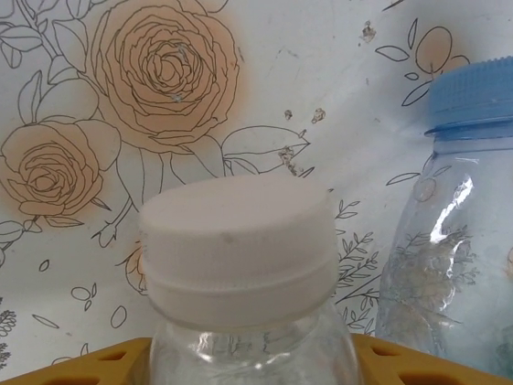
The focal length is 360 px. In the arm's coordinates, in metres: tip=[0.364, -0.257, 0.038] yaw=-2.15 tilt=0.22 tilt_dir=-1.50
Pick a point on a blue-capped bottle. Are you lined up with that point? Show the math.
Blue-capped bottle: at (459, 301)
Where the gripper would land: (233, 298)
Offset right in the image: about 0.088 m
Offset up in the image: about -0.013 m
Image right, in the arm's axes = (cos(yaw), sin(yaw)) = (cos(-2.15), sin(-2.15)) = (-0.547, -0.837)
Image up, in the arm's axes = (-sin(yaw), cos(yaw)) = (0.837, -0.547)
Move = offset right * image right + offset up * image up = 0.088 * (-0.547, -0.837) + (-0.013) * (0.837, -0.547) = (-0.059, -0.067) m
New position = tip + move = (0.364, -0.257) + (-0.059, -0.067) = (0.305, -0.324) m
Distance to move = sqrt((-0.059)^2 + (-0.067)^2) = 0.089 m
Lined up (within 0.02 m)? 0.089 >= 0.02, so no
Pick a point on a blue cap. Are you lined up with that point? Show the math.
Blue cap: at (497, 89)
Where the gripper would land: (233, 298)
Offset right in the image: about 0.062 m
Offset up in the image: about 0.063 m
Image right, in the arm's axes = (cos(yaw), sin(yaw)) = (cos(-2.15), sin(-2.15)) = (-0.547, -0.837)
Image up, in the arm's axes = (-sin(yaw), cos(yaw)) = (0.837, -0.547)
Move = offset right * image right + offset up * image up = 0.062 * (-0.547, -0.837) + 0.063 * (0.837, -0.547) = (0.019, -0.086) m
New position = tip + move = (0.364, -0.257) + (0.019, -0.086) = (0.383, -0.343) m
Distance to move = sqrt(0.019^2 + (-0.086)^2) = 0.088 m
Lined up (within 0.02 m)? 0.088 >= 0.02, so no
